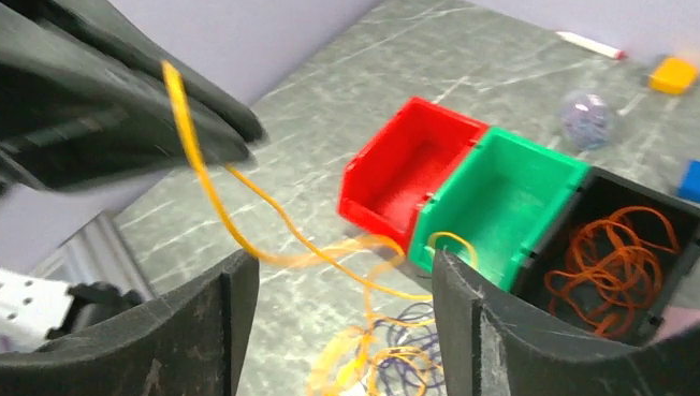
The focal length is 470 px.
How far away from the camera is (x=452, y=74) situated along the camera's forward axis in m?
0.73

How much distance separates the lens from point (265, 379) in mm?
542

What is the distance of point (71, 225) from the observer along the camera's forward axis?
77.7 centimetres

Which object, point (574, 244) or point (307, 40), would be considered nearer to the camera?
point (574, 244)

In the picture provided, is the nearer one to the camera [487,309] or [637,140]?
[487,309]

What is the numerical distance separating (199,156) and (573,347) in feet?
0.38

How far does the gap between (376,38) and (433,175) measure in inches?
13.37

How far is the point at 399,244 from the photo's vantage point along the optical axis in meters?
0.55

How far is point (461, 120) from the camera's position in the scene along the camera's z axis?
1.872 ft

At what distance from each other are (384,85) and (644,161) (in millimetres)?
395

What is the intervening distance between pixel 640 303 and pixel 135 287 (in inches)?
25.22

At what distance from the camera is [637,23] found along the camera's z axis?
1.980 feet

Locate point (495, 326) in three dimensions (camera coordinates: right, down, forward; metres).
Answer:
(0.026, 0.023, 0.082)

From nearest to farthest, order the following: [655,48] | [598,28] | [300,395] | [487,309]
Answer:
[487,309], [300,395], [655,48], [598,28]

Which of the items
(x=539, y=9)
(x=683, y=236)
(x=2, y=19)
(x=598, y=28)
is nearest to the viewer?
(x=2, y=19)

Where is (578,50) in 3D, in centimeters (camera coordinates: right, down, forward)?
(33.8, -21.8, 67.9)

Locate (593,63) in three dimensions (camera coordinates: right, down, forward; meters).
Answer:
(0.349, -0.192, 0.656)

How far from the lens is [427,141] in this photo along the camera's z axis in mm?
660

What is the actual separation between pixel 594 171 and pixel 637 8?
0.908ft

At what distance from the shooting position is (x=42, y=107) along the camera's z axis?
0.14 meters

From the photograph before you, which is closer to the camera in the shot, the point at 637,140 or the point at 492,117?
the point at 637,140

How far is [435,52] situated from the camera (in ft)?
2.54

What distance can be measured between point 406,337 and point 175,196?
1.497 ft
